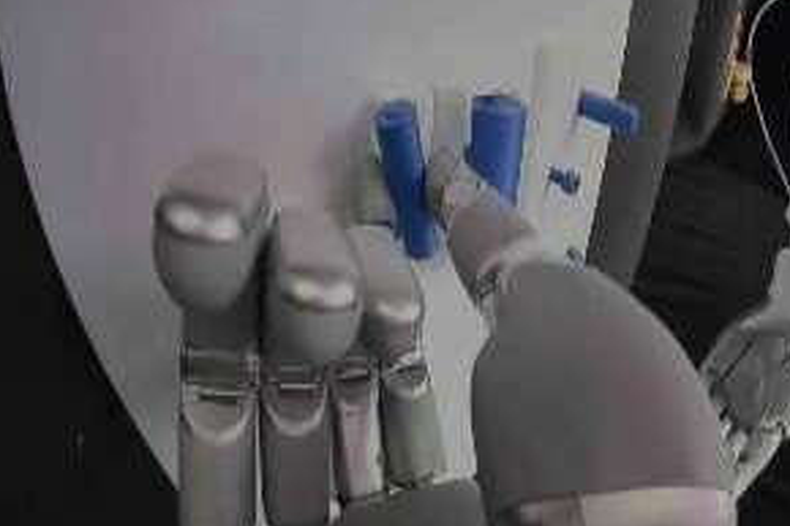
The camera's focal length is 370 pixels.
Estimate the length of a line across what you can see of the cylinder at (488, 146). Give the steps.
Real size ≈ 2.4 cm
Endpoints: (469, 144), (523, 150)
Size in pixels = √((523 - 469)² + (150 - 144)²) = 54 px
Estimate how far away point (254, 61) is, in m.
0.09
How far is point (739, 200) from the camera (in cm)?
207.3
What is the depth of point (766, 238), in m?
1.75
